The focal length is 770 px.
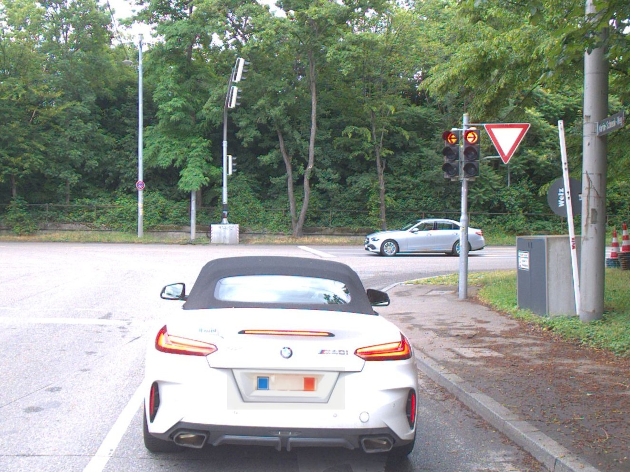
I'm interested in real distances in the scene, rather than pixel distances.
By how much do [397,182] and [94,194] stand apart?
16720 mm

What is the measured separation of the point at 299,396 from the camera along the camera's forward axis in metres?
4.60

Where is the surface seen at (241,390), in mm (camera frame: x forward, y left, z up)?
(4567, 439, -876)

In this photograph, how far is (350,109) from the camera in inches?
1622

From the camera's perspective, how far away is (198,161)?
130ft

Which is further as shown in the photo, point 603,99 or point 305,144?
point 305,144

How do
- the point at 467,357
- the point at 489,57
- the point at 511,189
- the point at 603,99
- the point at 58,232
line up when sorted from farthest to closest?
the point at 511,189
the point at 58,232
the point at 489,57
the point at 603,99
the point at 467,357

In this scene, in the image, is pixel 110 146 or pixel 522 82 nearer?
pixel 522 82

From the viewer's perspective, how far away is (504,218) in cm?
4251

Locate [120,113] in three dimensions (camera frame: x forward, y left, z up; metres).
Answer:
(43.50, 11.11, 6.69)

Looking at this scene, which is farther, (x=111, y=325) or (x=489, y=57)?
(x=489, y=57)

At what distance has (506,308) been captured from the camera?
13.6 m

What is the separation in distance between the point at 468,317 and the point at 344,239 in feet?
91.2

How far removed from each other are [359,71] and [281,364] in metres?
36.9

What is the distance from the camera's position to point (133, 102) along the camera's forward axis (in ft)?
145

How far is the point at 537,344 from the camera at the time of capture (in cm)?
1013

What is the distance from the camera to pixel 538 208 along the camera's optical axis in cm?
4309

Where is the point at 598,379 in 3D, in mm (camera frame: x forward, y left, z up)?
(7826, -2801, -1352)

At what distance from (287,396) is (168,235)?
36066mm

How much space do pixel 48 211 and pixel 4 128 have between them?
488cm

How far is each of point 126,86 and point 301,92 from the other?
1123 centimetres

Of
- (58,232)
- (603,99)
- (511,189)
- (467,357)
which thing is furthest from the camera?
(511,189)

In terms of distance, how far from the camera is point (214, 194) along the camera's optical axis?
4151 centimetres
